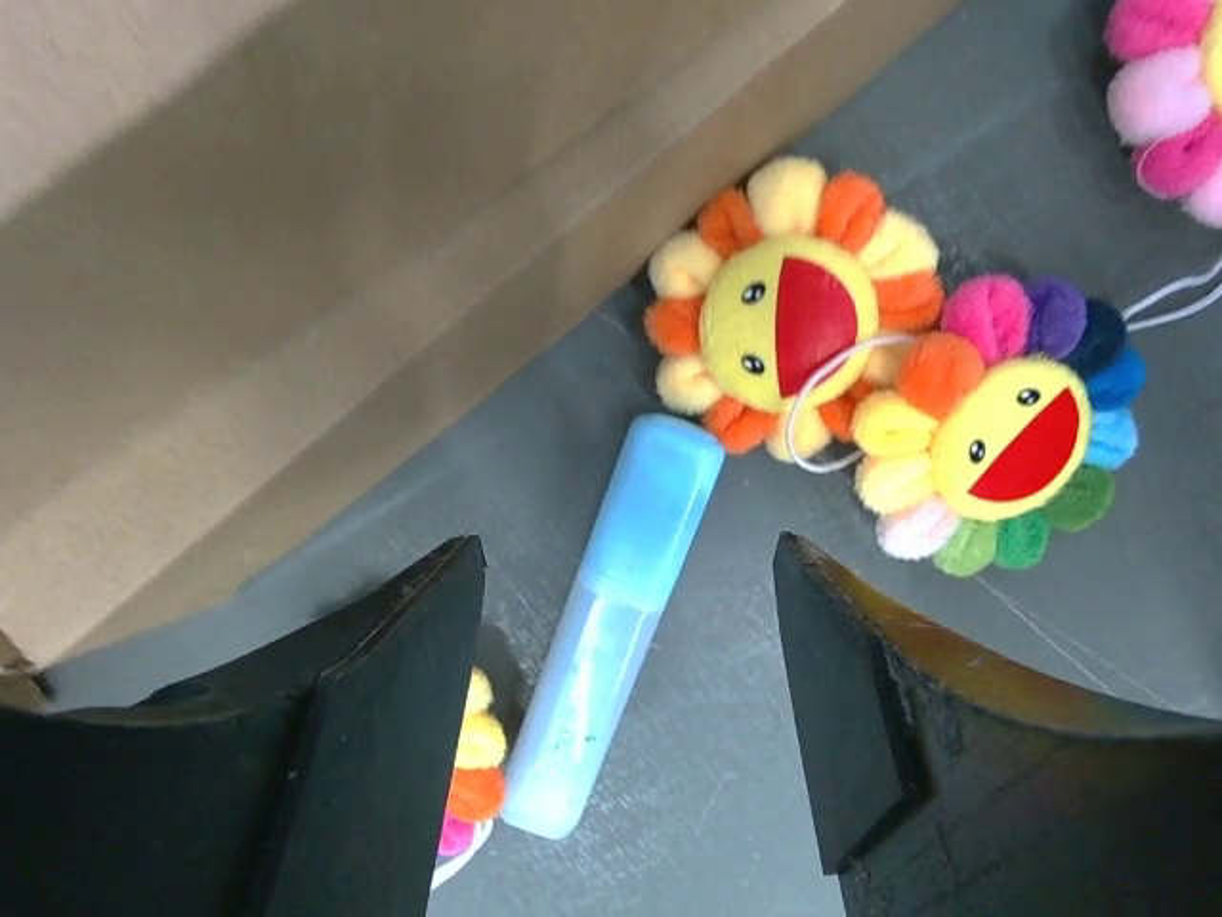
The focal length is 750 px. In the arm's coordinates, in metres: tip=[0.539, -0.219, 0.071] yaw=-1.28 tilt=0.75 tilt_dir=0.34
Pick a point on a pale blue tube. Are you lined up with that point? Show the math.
Pale blue tube: pixel (621, 633)
Where the gripper would land if lowered vertically: (633, 525)
Gap right in the image ≈ -0.003 m
Gap up in the image ≈ -0.028 m
Image right, in the arm's axes = (cos(yaw), sin(yaw)) = (cos(-1.28), sin(-1.28)) = (0.287, -0.958)
Image up, in the arm's axes = (-sin(yaw), cos(yaw)) = (0.958, 0.287)
Move = gap right × image right + gap up × image up = -0.003 × (0.287, -0.958) + (-0.028) × (0.958, 0.287) = (-0.028, -0.005) m
New position = tip + move = (0.539, -0.219) + (-0.028, -0.005) = (0.511, -0.224) m
Distance to move = √((-0.028)² + (-0.005)²) = 0.028 m
Lined up (within 0.02 m)? 0.028 ≥ 0.02, so no
